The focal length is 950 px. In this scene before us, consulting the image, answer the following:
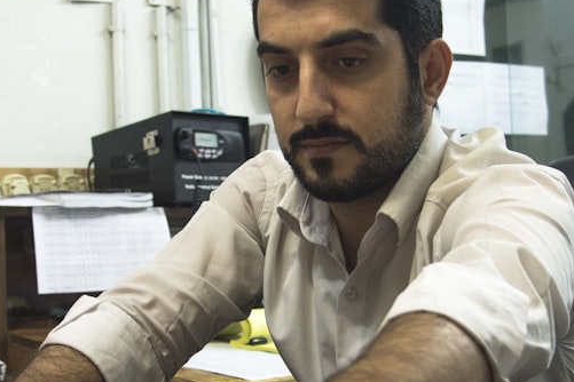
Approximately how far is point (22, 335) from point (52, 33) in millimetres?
865

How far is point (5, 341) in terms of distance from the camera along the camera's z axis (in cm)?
169

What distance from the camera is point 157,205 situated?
6.26 ft

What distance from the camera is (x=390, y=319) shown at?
2.32 feet

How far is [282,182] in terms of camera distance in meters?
1.30

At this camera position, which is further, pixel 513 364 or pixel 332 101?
pixel 332 101

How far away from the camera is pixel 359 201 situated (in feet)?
3.86

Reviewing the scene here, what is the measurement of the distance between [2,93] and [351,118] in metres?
1.28

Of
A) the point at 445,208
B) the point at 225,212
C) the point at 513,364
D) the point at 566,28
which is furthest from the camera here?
the point at 566,28

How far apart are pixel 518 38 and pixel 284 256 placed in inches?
82.1

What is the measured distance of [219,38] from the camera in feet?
8.28

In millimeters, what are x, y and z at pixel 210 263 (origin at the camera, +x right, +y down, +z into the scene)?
(-102, 97, 1257)

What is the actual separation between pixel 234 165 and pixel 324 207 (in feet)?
2.62

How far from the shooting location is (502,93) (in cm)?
303

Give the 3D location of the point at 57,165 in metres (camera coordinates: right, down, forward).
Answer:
(-0.54, -0.06, 2.25)

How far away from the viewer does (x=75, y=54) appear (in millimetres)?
2296

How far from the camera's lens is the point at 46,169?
2179 millimetres

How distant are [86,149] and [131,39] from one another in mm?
303

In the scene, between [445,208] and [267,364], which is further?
[267,364]

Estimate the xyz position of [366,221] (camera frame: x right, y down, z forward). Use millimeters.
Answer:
(98, 38, 1181)

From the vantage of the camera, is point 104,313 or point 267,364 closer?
point 104,313

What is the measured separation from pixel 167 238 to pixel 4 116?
23.8 inches

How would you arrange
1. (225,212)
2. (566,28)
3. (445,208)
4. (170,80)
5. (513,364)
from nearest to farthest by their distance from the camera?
(513,364) < (445,208) < (225,212) < (170,80) < (566,28)
